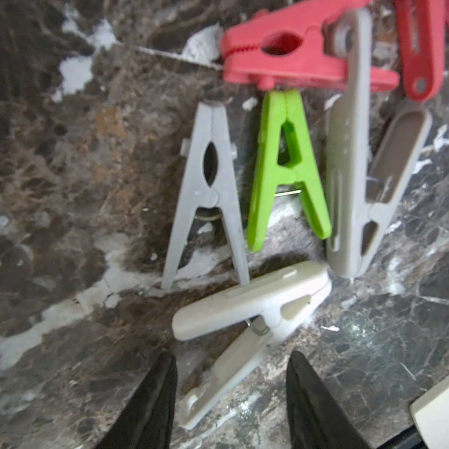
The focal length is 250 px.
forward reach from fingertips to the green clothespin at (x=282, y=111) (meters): 0.021
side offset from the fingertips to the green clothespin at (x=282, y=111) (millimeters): right: 16
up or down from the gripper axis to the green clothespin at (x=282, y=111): up
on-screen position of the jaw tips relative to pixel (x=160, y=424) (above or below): above
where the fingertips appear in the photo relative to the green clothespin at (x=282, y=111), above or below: below
